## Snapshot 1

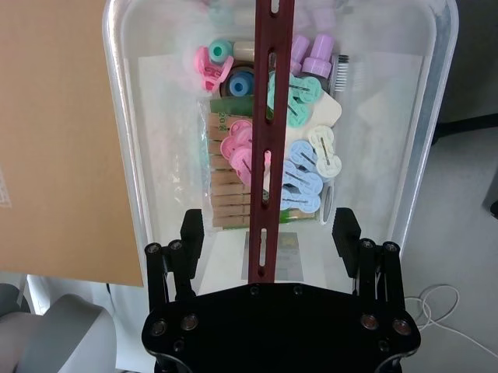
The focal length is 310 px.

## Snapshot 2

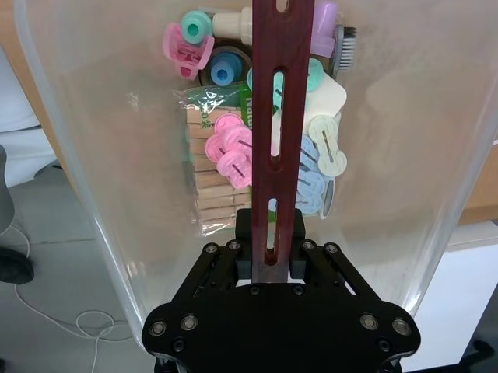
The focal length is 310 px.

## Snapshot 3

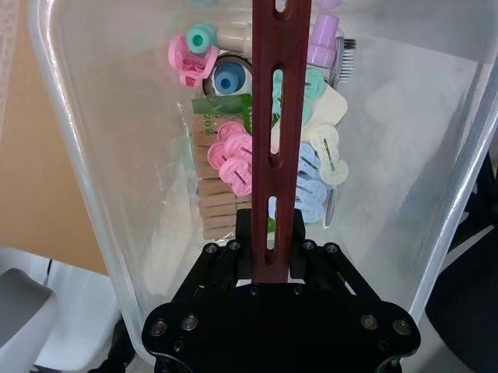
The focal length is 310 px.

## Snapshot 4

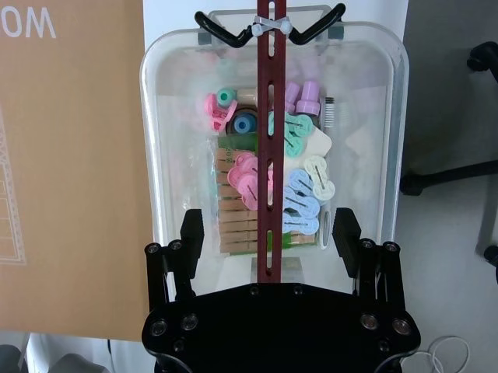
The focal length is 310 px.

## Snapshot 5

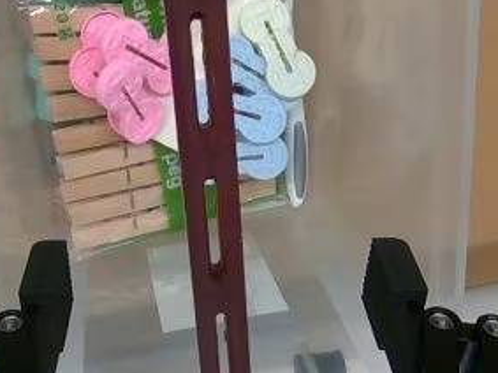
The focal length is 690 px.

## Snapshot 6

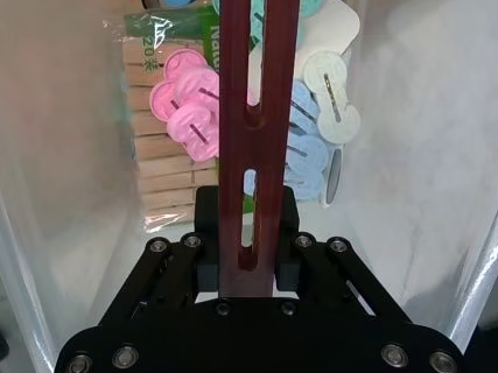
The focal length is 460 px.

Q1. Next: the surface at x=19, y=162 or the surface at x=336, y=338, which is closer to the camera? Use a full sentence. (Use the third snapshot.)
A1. Of the surface at x=19, y=162 and the surface at x=336, y=338, the camera is closer to the surface at x=336, y=338.

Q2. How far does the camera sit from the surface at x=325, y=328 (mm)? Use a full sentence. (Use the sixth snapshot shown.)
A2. From where the picture was taken, the surface at x=325, y=328 is about 121 mm away.

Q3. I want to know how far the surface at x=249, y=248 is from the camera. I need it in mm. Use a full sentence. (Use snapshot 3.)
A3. The range from the camera to the surface at x=249, y=248 is 157 mm.

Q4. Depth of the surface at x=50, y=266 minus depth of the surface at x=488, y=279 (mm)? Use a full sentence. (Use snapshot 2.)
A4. Behind the surface at x=488, y=279, at a greater camera distance, sits the surface at x=50, y=266, by 587 mm.

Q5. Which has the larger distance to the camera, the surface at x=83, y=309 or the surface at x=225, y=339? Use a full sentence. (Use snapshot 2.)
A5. Comparing the surface at x=225, y=339 and the surface at x=83, y=309, the more distant object is the surface at x=83, y=309.

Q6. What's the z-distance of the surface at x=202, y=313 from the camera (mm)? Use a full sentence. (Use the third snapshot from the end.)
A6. The distance from the camera to the surface at x=202, y=313 is 112 mm.

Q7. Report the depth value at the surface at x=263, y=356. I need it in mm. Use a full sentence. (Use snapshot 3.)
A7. From where the picture was taken, the surface at x=263, y=356 is about 99 mm away.

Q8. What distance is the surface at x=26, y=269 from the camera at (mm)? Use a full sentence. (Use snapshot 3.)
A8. The distance between the lens and the surface at x=26, y=269 is 619 mm.

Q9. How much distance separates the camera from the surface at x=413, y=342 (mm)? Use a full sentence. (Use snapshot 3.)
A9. The estimated depth of the surface at x=413, y=342 from the camera is 101 mm.

